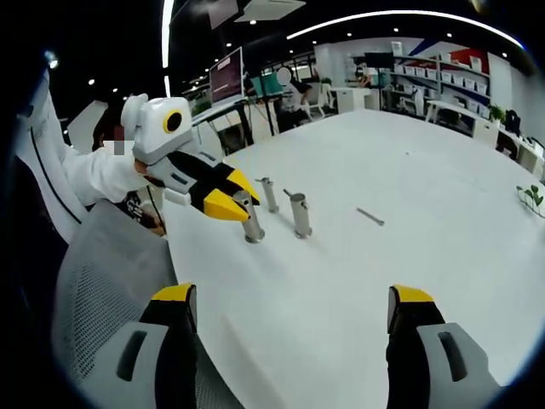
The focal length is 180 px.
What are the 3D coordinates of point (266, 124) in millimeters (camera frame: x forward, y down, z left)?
(2016, -1013, 216)

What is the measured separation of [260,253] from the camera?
0.248 m

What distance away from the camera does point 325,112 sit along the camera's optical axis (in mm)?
3057

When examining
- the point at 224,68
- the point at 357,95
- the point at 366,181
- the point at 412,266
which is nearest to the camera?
the point at 412,266

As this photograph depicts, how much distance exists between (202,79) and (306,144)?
5290mm

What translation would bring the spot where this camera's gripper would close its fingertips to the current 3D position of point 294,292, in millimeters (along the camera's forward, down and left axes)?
(67, 35, -8)

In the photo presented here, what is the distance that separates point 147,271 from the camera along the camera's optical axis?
215 mm

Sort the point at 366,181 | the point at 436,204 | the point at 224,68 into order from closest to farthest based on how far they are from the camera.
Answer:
the point at 436,204 → the point at 366,181 → the point at 224,68

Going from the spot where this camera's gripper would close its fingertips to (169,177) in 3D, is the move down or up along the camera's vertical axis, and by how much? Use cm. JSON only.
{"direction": "up", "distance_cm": 9.5}

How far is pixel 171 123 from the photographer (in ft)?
0.496

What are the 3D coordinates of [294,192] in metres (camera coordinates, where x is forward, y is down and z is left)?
(0.349, -0.032, -0.020)

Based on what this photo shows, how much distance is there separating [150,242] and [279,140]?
0.533 metres

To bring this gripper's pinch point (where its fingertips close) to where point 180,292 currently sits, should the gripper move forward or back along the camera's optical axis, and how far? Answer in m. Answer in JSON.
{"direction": "back", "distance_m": 0.042}

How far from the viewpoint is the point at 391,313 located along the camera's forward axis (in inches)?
3.10

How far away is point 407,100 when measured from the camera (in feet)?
8.839

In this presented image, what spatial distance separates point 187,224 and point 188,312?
0.999ft

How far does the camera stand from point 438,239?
19.1 cm

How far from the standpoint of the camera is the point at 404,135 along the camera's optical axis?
51.7 cm

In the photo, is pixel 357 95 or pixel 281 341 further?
pixel 357 95

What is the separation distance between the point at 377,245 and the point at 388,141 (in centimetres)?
43.2

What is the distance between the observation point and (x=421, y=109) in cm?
257.6

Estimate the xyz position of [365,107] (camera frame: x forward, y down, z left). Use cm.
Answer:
(304.1, -208.1, -168.3)

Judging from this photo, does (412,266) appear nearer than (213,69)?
Yes

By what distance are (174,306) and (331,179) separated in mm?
347

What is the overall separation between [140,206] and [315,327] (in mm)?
981

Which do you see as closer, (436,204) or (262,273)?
(262,273)

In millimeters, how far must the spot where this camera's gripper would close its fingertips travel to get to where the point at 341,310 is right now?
82
